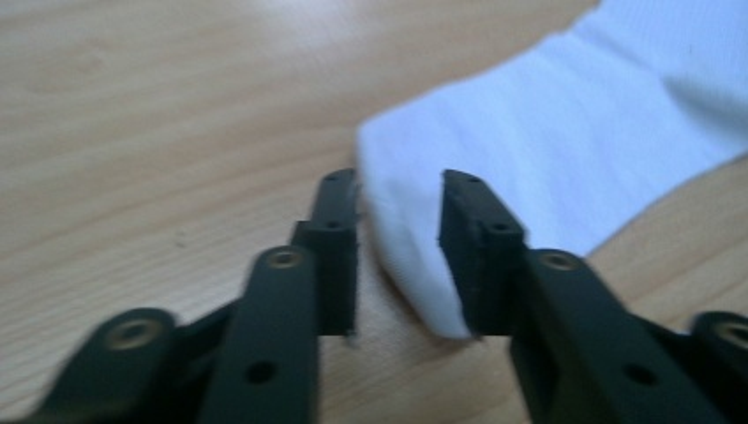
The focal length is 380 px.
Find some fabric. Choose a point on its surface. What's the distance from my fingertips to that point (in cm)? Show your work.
Where the fingertips would meet: at (408, 219), depth ≈ 11.2 cm
Fabric: at (605, 117), depth ≈ 15.5 cm
Forward = object depth - fingertip depth = 15.5 - 11.2 = 4.3 cm
Right of the fingertips ≈ 8.5 cm
Down from the fingertips ≈ -4.1 cm
Distance = √(forward² + right² + down²) = √(4.3² + 8.5² + (-4.1)²) = 10.4 cm
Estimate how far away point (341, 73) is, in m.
0.16
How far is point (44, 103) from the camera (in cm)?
14.8
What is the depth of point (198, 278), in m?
0.12
